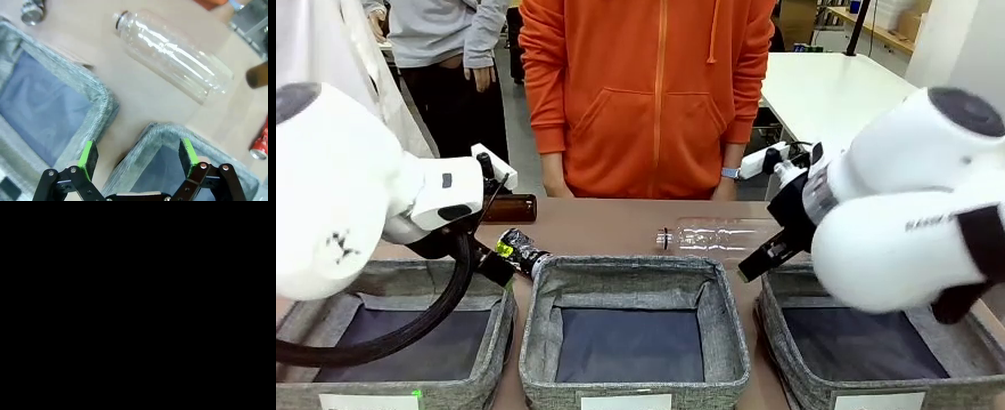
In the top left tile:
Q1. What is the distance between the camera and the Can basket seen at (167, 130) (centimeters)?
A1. The depth is 19.2 cm.

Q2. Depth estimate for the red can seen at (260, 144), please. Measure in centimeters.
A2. Depth: 24.5 cm.

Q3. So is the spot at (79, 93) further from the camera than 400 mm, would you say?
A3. Nope

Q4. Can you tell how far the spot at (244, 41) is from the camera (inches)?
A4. Estimated at 12.2 in.

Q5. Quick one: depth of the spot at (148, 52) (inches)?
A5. Depth: 11.4 in.

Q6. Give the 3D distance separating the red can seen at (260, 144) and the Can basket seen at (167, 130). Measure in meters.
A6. About 0.254 m.

